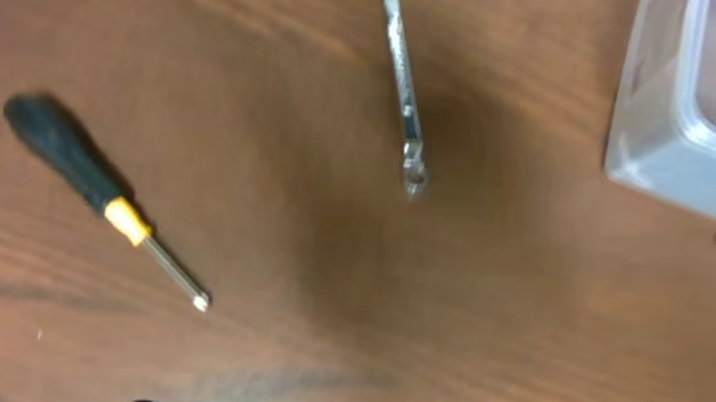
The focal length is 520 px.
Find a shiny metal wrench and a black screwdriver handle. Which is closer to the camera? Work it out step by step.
Shiny metal wrench: at (416, 177), depth ≈ 31.7 cm
Black screwdriver handle: at (48, 131), depth ≈ 26.7 cm
Compare the depths: 26.7 < 31.7
Closer: black screwdriver handle
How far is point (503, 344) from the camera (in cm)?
31.2
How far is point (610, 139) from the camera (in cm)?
34.2
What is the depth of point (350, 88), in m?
0.321
